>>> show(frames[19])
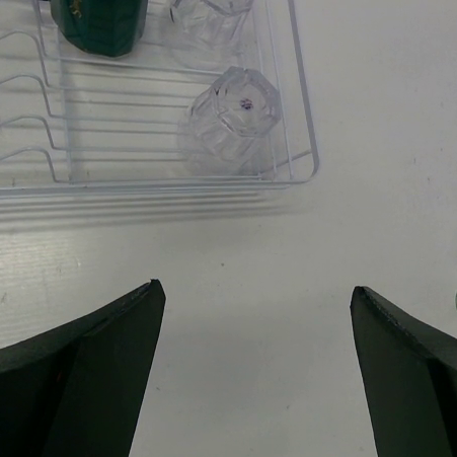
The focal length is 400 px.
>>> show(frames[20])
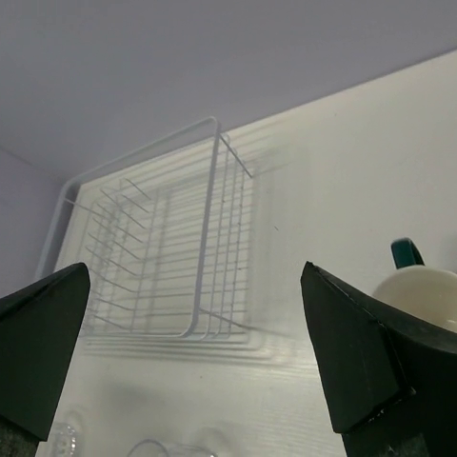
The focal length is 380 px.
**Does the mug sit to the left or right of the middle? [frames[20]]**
Right

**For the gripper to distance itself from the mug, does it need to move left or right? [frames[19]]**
Right

